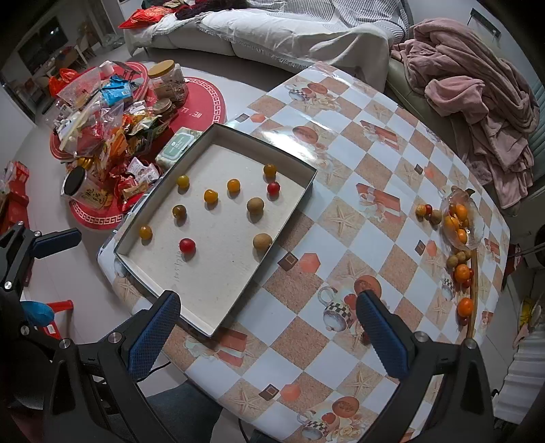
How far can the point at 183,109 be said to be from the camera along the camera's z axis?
25.95 inches

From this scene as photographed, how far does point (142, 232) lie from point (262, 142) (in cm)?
24.7

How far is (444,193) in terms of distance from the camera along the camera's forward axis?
0.34 metres

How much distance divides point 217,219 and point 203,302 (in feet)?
0.42

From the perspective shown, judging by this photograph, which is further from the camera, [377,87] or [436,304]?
[377,87]

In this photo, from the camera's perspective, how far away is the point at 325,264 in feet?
1.00

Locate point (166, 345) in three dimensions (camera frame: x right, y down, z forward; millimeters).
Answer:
(-158, 175, 266)

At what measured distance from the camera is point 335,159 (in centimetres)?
35.5

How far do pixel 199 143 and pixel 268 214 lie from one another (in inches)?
7.17

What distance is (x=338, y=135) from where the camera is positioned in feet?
1.22

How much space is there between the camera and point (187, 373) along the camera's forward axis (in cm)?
25.3

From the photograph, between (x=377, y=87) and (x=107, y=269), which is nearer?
(x=107, y=269)

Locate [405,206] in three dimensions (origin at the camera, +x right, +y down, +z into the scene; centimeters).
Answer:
(25.9, -4.9, 33.0)

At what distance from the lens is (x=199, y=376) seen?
0.829ft

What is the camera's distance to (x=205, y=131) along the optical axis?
33.6 centimetres

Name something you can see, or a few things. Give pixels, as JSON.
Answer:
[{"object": "pink blanket", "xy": [477, 88]}]

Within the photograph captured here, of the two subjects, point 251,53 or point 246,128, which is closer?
point 246,128

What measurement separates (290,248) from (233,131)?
226mm
